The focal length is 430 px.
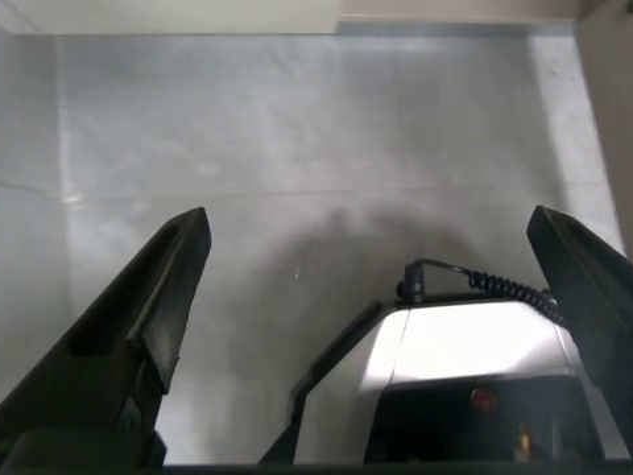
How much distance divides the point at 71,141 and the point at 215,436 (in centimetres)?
55.3

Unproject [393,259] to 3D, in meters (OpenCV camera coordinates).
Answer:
(0.139, 0.039, 0.764)

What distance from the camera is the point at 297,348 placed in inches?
29.90

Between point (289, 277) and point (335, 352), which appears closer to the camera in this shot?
point (335, 352)

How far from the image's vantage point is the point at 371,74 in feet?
2.43

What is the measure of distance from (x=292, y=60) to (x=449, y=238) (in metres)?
0.41

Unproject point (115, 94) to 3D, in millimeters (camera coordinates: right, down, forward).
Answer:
(-324, -232, 713)

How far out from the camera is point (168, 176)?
730mm

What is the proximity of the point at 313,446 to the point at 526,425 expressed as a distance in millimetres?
273

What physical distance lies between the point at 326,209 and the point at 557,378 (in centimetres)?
43.1

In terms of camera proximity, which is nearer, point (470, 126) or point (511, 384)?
point (511, 384)

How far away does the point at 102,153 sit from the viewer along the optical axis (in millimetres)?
720

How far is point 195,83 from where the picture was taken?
721mm

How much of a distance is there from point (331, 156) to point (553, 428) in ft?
1.72

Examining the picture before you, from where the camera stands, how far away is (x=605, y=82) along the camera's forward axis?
0.62m

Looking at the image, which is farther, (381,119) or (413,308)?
(381,119)

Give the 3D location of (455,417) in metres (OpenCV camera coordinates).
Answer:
(0.171, 0.221, 0.514)

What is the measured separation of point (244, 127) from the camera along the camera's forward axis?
2.407 ft

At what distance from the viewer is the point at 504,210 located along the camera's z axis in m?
0.78

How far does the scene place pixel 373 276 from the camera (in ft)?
2.51

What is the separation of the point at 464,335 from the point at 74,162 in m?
0.65
